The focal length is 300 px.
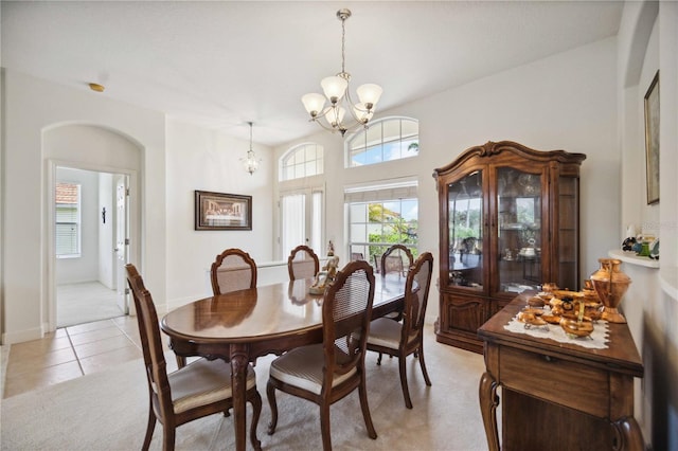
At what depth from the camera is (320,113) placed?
246 centimetres

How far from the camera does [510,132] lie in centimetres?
312

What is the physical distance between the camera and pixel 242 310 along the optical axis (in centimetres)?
186

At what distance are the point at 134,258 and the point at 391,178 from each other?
3.78 metres

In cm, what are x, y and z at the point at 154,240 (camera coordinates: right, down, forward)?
(-264, 22, 425)

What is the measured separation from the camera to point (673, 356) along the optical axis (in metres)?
1.05

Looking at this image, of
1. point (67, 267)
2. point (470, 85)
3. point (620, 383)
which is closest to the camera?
point (620, 383)

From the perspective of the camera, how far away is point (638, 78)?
222 cm

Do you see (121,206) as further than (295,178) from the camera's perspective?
No

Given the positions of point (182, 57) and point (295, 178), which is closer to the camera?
point (182, 57)

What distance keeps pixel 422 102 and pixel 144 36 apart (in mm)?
2985

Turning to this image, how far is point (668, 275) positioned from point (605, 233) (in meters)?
1.96

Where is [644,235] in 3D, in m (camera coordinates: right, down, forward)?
(1.76, 0.06, 1.71)

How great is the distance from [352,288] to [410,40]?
7.39 ft

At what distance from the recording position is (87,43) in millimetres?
2631

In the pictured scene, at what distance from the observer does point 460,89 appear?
345 centimetres

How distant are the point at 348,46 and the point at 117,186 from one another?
178 inches

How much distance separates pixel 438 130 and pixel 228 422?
3545 millimetres

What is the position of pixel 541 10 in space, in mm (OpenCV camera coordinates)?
(1520, -1615, 2229)

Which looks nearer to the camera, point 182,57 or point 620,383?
point 620,383

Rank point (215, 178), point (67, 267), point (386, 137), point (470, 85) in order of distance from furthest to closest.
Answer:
point (67, 267), point (215, 178), point (386, 137), point (470, 85)

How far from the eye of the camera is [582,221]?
272 cm

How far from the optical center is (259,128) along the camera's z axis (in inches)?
193
